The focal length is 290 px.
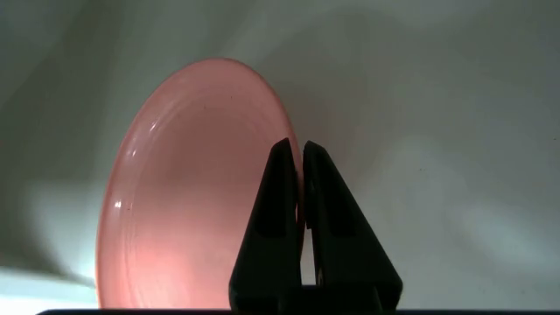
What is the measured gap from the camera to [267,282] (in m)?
0.067

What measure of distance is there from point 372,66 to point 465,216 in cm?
12.3

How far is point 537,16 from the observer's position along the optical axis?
0.592 ft

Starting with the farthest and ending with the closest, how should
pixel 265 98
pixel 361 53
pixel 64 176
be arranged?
pixel 64 176
pixel 361 53
pixel 265 98

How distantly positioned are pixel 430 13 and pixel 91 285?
0.340 metres

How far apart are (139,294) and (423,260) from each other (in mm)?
156

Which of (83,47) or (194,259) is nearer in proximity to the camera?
(194,259)

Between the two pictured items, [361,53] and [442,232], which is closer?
[442,232]

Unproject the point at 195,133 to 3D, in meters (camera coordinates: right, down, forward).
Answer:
(-0.048, -0.015, 0.164)

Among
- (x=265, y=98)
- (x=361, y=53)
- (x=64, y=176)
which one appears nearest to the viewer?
(x=265, y=98)

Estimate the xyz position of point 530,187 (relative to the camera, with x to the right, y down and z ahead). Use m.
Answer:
(0.124, 0.014, 0.139)

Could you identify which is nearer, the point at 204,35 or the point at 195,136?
the point at 195,136

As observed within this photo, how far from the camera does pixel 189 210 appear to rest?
0.536 ft

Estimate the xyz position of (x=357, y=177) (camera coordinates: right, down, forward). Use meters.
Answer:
(0.049, 0.011, 0.176)

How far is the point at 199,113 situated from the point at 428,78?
150 millimetres

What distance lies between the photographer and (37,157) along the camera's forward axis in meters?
0.359

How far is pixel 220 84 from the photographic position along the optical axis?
0.147 meters

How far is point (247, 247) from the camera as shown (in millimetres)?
76

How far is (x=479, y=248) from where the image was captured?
13.6 cm

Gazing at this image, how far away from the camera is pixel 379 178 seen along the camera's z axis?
0.171 metres

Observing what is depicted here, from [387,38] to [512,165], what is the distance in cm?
12.8

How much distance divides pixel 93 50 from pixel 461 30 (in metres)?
0.462

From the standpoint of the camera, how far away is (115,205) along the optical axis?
18.3 cm
